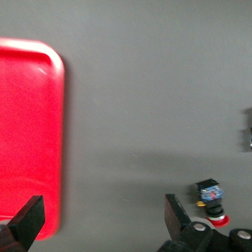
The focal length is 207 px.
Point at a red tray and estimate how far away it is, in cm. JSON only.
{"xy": [0, 133], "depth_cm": 35.9}
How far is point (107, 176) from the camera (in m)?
0.378
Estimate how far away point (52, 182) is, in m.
0.375
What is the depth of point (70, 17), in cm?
33.4
